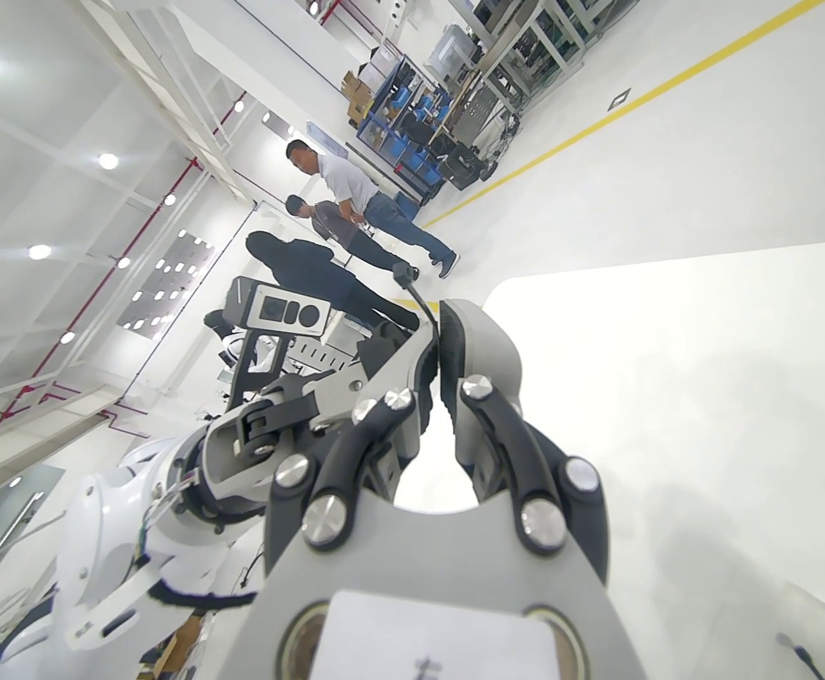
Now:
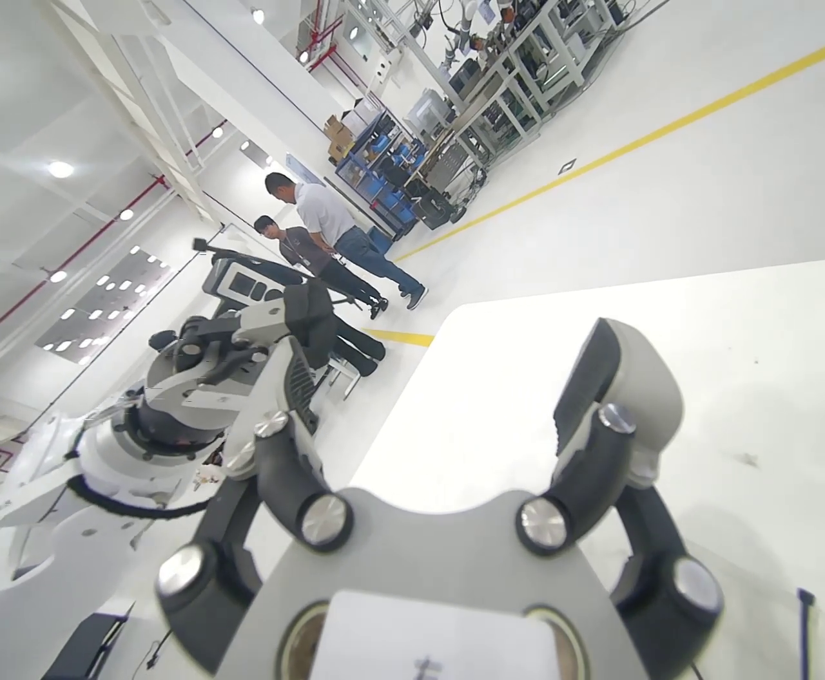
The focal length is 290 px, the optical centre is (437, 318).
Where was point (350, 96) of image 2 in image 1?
[365, 46]
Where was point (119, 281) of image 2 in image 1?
[174, 264]
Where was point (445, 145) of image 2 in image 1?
[471, 90]
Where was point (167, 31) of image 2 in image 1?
[178, 0]
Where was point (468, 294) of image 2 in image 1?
[503, 259]
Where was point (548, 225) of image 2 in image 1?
[595, 174]
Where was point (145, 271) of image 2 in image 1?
[194, 253]
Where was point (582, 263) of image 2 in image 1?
[637, 217]
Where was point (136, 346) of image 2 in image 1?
[196, 324]
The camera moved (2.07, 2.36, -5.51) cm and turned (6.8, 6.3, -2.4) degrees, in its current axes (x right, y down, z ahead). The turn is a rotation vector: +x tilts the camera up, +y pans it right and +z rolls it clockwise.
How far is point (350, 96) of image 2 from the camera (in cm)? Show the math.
Match in image 1: (365, 46)
Lens distortion: small
Corrected for the turn = (365, 46) rotated by (-6.8, -6.3, 2.4) degrees = (349, 95)
Parallax in x = 349 − 350 = -1 px, too small to triangulate
Estimated depth ≈ 622.0 cm
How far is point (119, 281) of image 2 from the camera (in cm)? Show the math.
Match in image 1: (174, 264)
Lens distortion: small
Corrected for the turn = (174, 264) rotated by (-6.8, -6.3, 2.4) degrees = (117, 282)
Parallax in x = 117 − 119 = -2 px, too small to triangulate
Estimated depth ≈ 541.5 cm
